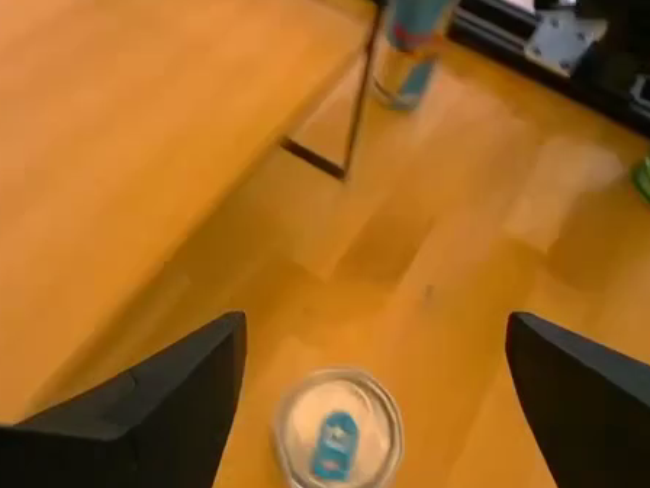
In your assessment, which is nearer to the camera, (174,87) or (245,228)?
(174,87)

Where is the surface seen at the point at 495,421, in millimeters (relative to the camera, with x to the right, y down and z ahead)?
(118, 123, 321)

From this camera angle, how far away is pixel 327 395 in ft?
0.630

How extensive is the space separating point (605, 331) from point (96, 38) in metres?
0.400

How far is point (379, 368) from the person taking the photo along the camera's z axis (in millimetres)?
332

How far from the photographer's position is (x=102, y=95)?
0.235 metres

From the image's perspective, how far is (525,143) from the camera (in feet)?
1.455

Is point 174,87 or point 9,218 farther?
point 174,87

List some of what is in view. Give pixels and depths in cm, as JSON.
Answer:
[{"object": "blue can", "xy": [414, 48], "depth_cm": 37.8}, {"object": "silver-topped can", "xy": [337, 433], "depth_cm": 18.3}]

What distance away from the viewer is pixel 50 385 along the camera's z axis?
0.172 metres

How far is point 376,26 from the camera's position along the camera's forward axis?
280mm

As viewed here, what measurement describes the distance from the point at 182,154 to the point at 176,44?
7.6cm

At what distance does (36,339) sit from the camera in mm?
178

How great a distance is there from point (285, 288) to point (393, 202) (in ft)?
0.396

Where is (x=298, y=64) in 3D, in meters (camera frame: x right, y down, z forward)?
(-0.015, -0.099, 0.259)

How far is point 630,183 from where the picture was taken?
43.1 centimetres
